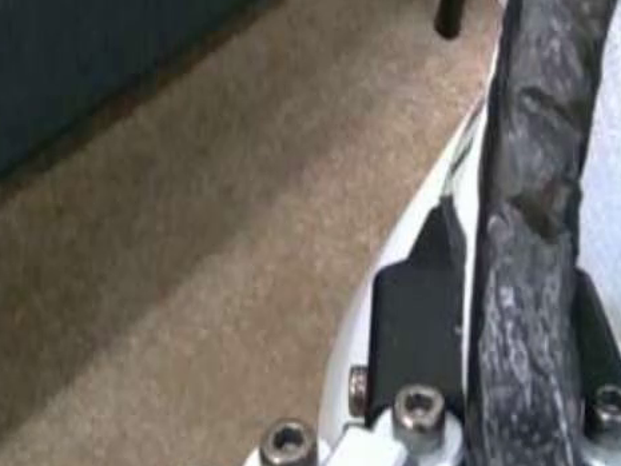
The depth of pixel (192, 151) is 547 mm.
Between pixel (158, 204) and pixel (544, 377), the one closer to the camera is pixel (544, 377).
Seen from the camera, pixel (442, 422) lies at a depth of 94 mm.
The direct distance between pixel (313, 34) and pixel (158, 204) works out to 192 mm.
